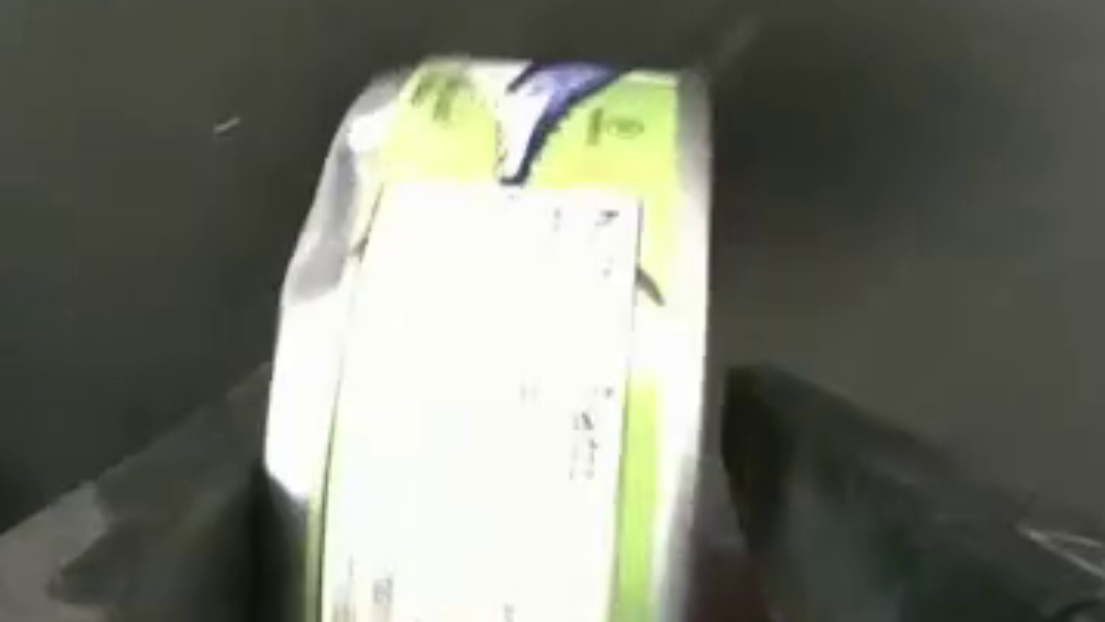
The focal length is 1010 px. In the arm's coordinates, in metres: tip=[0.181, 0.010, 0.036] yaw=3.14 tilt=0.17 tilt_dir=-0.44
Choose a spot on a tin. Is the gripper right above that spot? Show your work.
Tin: pixel (512, 437)
Where the gripper would land: (522, 404)
Gap right in the image ≈ 0.001 m
Gap up in the image ≈ 0.013 m, after correcting for the viewing angle (in raw pixels, the point is below the landing spot)
Image right, in the arm's axes = (cos(yaw), sin(yaw)) = (cos(3.14), sin(3.14)) = (-1.000, 0.002)
Image up, in the arm's axes = (-sin(yaw), cos(yaw)) = (-0.002, -1.000)
Move = gap right × image right + gap up × image up = 0.001 × (-1.000, 0.002) + 0.013 × (-0.002, -1.000) = (-0.001, -0.013) m
New position = tip + move = (0.181, 0.010) + (-0.001, -0.013) = (0.180, -0.003) m
Length of the move = √((-0.001)² + (-0.013)²) = 0.013 m
Lined up (within 0.02 m)? 0.013 < 0.02, so yes
